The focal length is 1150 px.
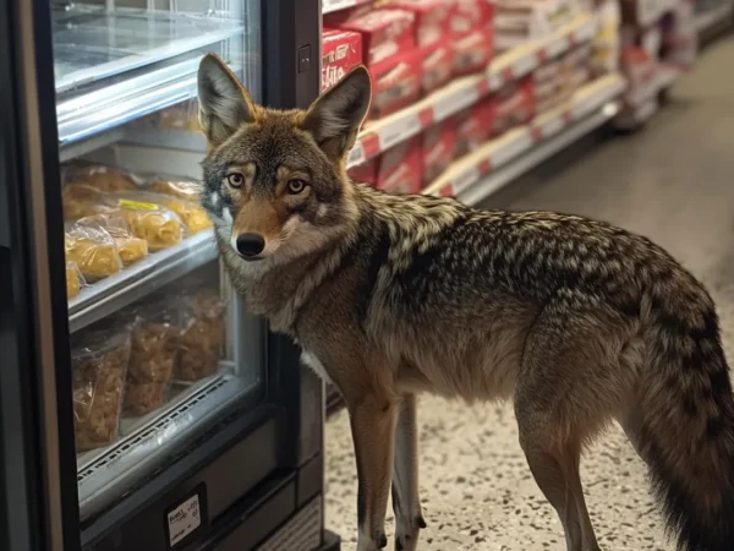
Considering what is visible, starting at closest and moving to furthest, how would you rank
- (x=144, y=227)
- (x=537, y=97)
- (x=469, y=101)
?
(x=144, y=227) < (x=469, y=101) < (x=537, y=97)

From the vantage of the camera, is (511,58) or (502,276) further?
(511,58)

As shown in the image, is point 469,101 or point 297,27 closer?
point 297,27

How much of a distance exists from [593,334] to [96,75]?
1101mm

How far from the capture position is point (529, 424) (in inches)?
86.7

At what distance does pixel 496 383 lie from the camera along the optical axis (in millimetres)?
2327

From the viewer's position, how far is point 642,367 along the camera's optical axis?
7.09ft

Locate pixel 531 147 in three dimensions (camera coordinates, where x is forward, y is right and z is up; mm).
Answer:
(5211, 745, 579)

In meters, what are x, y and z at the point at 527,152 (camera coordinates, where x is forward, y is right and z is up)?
(5.19, 0.72, 0.55)

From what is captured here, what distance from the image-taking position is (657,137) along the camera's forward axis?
6401mm

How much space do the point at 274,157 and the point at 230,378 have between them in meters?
0.76

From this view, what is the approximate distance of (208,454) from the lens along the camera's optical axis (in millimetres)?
2448

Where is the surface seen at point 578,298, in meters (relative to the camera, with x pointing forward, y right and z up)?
(2.16, 0.40, -0.04)

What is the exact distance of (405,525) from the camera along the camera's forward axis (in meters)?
2.67

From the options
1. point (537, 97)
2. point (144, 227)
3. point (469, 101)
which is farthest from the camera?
point (537, 97)

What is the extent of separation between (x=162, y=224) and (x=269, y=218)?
627mm

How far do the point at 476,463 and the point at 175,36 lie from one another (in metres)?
1.44

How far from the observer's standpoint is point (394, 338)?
233 cm

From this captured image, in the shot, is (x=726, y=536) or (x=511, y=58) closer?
(x=726, y=536)

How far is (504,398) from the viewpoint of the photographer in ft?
7.78

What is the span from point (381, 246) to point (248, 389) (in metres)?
0.54

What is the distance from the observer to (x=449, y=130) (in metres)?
4.31

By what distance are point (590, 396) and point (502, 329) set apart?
21 centimetres
